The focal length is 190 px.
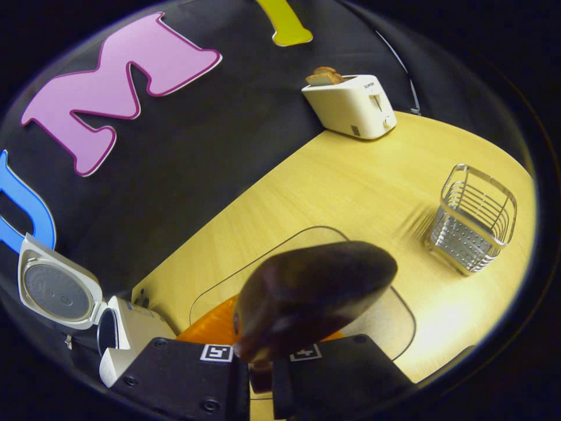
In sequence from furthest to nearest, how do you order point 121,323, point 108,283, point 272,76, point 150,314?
point 108,283, point 272,76, point 150,314, point 121,323

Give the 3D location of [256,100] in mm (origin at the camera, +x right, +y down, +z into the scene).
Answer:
(-44, -281, 358)

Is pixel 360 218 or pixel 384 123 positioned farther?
pixel 384 123

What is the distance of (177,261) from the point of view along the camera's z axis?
46.9cm

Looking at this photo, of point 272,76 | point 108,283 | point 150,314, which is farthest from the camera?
point 108,283

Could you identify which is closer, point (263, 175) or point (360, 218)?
point (360, 218)

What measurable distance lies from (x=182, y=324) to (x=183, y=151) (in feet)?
1.417

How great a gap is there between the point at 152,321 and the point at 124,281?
318mm

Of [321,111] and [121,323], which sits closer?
[121,323]

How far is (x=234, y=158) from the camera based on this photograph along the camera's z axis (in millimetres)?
429

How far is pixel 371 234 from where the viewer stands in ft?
0.864

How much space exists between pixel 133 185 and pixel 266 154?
33.3 cm

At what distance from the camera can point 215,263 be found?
39.6 centimetres

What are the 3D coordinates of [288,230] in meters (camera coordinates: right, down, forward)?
(0.017, 0.042, 0.357)

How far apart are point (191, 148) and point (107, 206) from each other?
9.23 inches

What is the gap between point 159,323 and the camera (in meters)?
0.266

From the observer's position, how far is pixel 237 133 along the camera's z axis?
0.387 meters

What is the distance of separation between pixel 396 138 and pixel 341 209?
24.9 centimetres

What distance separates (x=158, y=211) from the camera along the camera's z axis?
38.1 cm

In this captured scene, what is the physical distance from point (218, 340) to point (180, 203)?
1.367 ft

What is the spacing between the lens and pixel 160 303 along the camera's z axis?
38.5 centimetres

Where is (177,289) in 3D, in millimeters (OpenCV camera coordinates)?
(-256, 233, 394)

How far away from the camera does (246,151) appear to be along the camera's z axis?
434 millimetres
